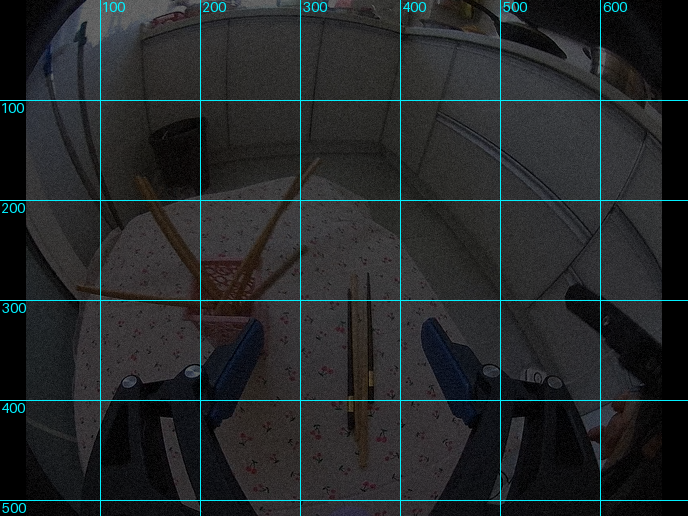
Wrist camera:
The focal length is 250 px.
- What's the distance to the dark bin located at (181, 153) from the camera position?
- 693 mm
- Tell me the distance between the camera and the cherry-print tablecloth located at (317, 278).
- 366 mm
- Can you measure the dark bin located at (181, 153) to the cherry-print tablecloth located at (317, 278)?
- 769 mm
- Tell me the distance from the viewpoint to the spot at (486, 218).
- 717 mm
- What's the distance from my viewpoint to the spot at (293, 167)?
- 1105 mm
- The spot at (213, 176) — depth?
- 982 mm
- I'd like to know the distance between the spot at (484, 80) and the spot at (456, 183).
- 413 mm
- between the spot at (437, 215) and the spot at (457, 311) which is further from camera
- the spot at (437, 215)
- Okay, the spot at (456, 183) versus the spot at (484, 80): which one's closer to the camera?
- the spot at (484, 80)
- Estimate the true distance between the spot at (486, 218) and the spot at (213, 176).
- 1152 mm
